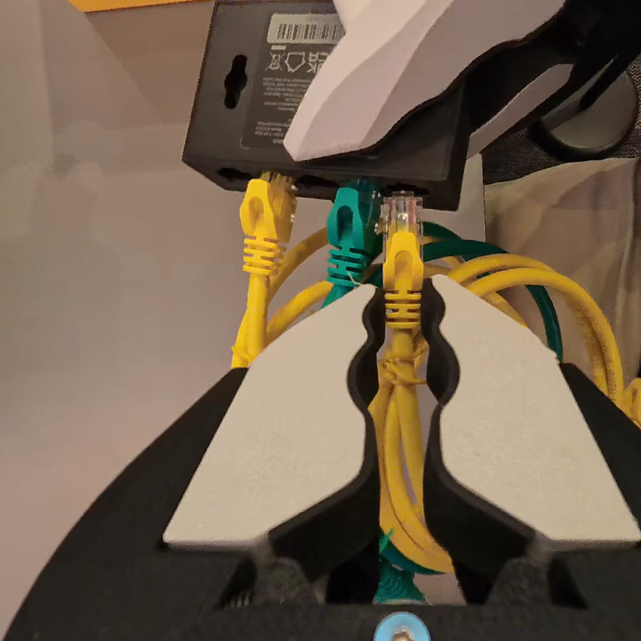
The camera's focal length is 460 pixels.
I need to know which of point column 173, row 240 and point column 556, row 469 is farther from the camera. Answer: Point column 173, row 240
how far is it point column 182, row 540 to point column 194, row 277
Round it. Answer: 32 cm
From the camera, how far is point column 344, row 84? Round it. Answer: 11 cm
i need the depth for point column 210, row 243
Round it. Answer: 37 cm
Estimate the camera's range to point column 194, row 277. Round it. Answer: 38 cm
i need the depth for point column 594, row 317
Round it. Answer: 17 cm
What's the depth to point column 182, row 540? Round it. Answer: 7 cm
